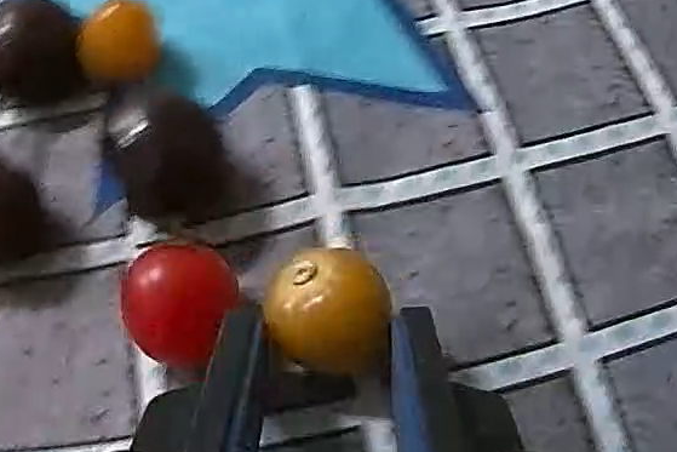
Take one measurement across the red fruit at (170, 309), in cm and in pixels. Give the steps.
True span ≈ 2.1 cm
Opposite edges: (147, 354), (203, 246)
Span in pixels = √((203 - 147)² + (354 - 246)²) = 122 px
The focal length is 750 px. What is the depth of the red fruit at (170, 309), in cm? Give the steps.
Depth = focal length · true span / span in pixels = 750 · 2.1 / 122 = 12.9 cm
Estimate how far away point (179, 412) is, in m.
0.091
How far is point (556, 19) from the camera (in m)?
0.174
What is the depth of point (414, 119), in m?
0.160
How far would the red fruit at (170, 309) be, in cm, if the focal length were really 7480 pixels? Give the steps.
Depth = focal length · true span / span in pixels = 7480 · 2.1 / 122 = 128.8 cm
